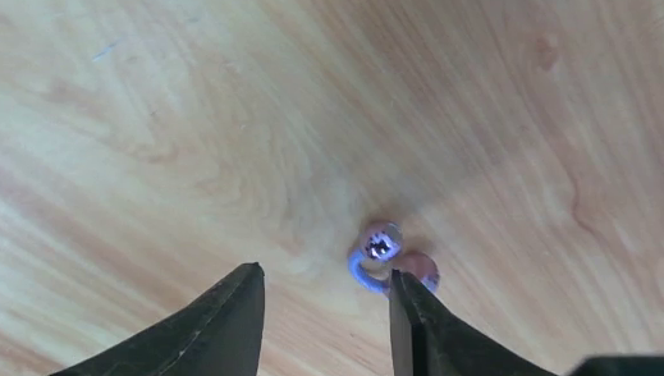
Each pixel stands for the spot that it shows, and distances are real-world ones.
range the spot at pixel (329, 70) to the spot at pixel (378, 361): 4.9 inches
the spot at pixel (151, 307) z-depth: 7.3 inches
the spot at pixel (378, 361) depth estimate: 8.4 inches
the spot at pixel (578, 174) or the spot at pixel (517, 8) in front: the spot at pixel (517, 8)
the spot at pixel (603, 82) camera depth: 5.7 inches
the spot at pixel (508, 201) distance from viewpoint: 6.6 inches
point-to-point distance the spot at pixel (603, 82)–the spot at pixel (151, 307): 6.1 inches
